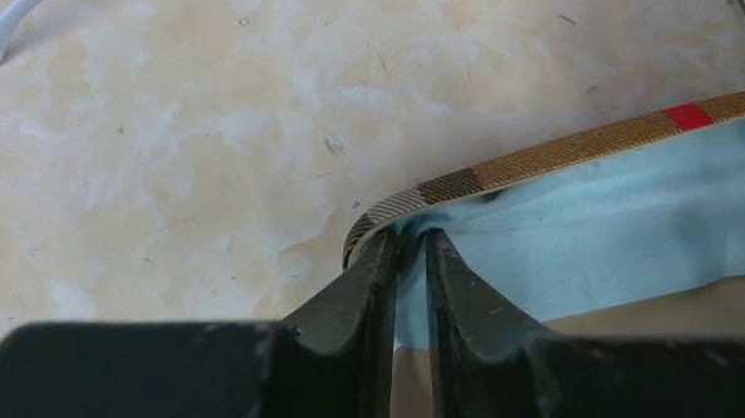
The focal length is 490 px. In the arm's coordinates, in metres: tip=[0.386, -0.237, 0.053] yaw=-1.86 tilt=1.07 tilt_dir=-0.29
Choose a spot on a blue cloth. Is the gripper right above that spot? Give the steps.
Blue cloth: pixel (657, 220)
Going straight down, the gripper lands at: (411, 240)
Offset right in the picture ≈ 0.080 m
Offset up in the picture ≈ 0.007 m
Picture right, in the arm's axes = (cos(yaw), sin(yaw)) = (cos(-1.86), sin(-1.86)) = (-0.285, -0.958)
Picture up, in the arm's axes = (-sin(yaw), cos(yaw)) = (0.958, -0.285)
Move = offset right · picture right + offset up · picture up = 0.080 · (-0.285, -0.958) + 0.007 · (0.958, -0.285) = (-0.016, -0.079) m
New position = tip + move = (0.386, -0.237) + (-0.016, -0.079) = (0.370, -0.316) m
Distance to move = √((-0.016)² + (-0.079)²) = 0.081 m
Lined up (within 0.02 m)? 0.081 ≥ 0.02, so no
